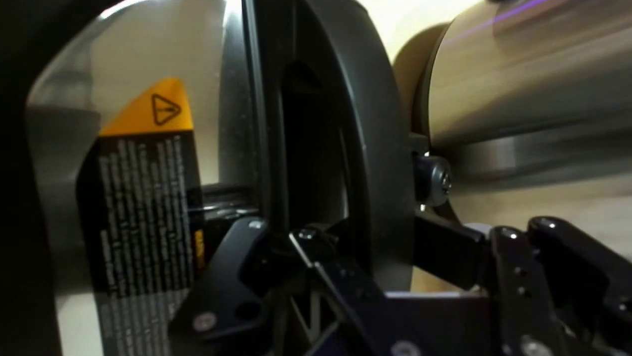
Input: From where the camera sits, does the point at (458, 37) lie nearer than the point at (520, 284)?
[A] No
[B] Yes
Output: [A]
Input: Need depth of the point at (431, 308) from the camera.
[A] 170 millimetres
[B] 93 millimetres
Output: [B]
Input: Let me know how far beyond the point at (412, 210) the point at (597, 137) sits along the viewing direction.
[A] 84 millimetres
[B] 38 millimetres
[C] 56 millimetres
Output: [A]
Input: i need the depth for the point at (444, 117)
[A] 297 millimetres
[B] 145 millimetres
[C] 609 millimetres
[D] 1251 millimetres
Output: [A]
